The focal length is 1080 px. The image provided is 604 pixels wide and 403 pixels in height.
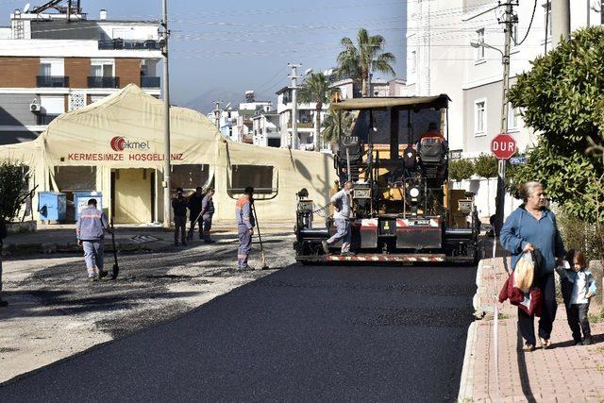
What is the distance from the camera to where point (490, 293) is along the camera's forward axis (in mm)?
14906

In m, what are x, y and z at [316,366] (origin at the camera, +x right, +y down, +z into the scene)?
(0.14, 1.53, 9.98)

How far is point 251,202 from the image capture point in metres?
21.0

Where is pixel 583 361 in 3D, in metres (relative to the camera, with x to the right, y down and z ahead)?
(2.42, 1.38, 9.24)

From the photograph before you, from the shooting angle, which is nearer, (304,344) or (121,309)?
(304,344)

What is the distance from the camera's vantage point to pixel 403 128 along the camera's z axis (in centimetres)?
2230

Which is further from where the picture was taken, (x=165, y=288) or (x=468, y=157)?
(x=468, y=157)

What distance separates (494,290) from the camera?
14.8 meters

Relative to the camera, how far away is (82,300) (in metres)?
16.0

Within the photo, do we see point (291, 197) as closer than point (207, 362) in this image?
No

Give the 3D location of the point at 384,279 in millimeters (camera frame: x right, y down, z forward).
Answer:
(1394, 1322, 18188)

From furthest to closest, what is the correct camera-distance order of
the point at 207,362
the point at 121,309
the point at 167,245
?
the point at 167,245, the point at 121,309, the point at 207,362

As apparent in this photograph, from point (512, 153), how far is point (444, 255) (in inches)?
366

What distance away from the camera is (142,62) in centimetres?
6919

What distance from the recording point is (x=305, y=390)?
890cm

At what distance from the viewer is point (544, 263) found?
9.65 m

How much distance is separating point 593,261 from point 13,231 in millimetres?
21641

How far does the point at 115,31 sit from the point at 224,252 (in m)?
52.9

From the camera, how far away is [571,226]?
17.4 m

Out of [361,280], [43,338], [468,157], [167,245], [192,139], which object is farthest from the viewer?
[468,157]

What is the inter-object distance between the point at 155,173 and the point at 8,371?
30160 millimetres

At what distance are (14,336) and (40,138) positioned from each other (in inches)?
1039

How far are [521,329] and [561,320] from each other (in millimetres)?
2414
